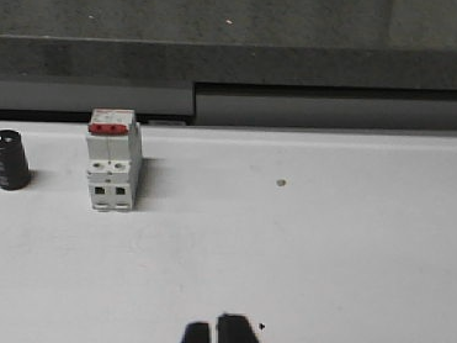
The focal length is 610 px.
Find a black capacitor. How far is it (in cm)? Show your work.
Pixel: (6, 149)
Endpoints: (0, 130), (15, 189)
Span in pixels = √((15 − 0)² + (189 − 130)²) = 61 px
True span ≈ 5.3 cm
Distance from the camera = focal length × true span ÷ span in pixels = 610 × 5.3 ÷ 61 = 53.0 cm
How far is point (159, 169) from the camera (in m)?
0.566
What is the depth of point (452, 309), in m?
0.441
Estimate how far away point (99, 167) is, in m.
0.497
